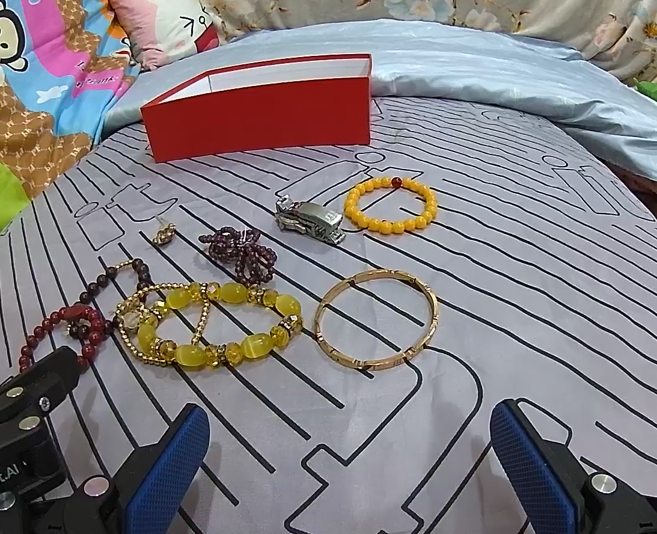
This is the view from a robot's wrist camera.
(1) How far does the light blue sheet located at (529, 77) sit from the pink pillow located at (169, 23)?
Solution: 36.9 inches
(2) Estimate the extra distance from the camera to the light blue sheet located at (529, 77) compared with the open red box located at (259, 107).
Solution: 8.4 inches
(3) what depth is the pink pillow located at (169, 23) at
Solution: 32.9 inches
(4) How far away does the silver clasp located at (311, 220) sit from the point where this was shot?
Solution: 8.6 inches
(5) Camera distance of point (155, 389)?
Solution: 5.8 inches
